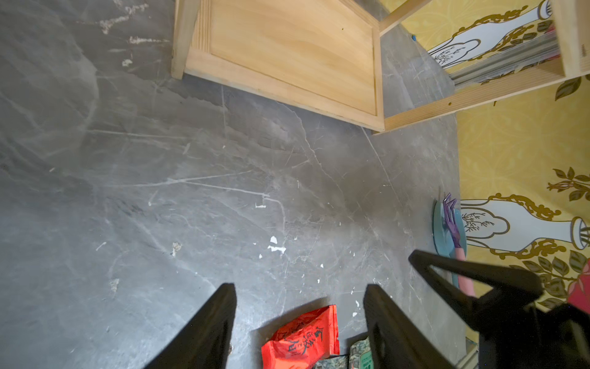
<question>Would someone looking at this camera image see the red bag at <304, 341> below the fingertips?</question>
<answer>yes</answer>
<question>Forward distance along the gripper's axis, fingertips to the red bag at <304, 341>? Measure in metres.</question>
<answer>roughly 0.062 metres</answer>
